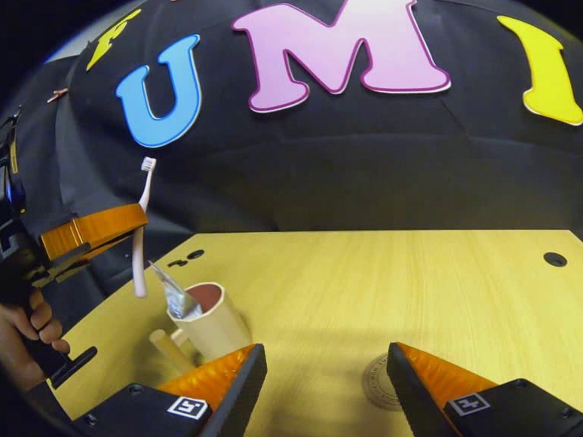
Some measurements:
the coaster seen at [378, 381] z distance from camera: 7 inches.
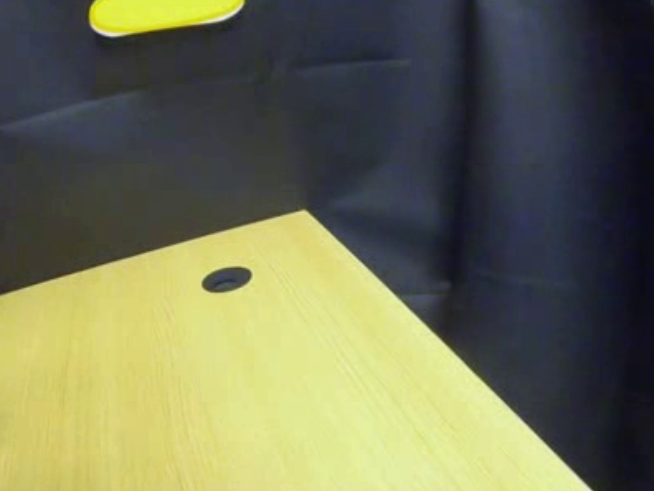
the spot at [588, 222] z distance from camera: 21 inches.
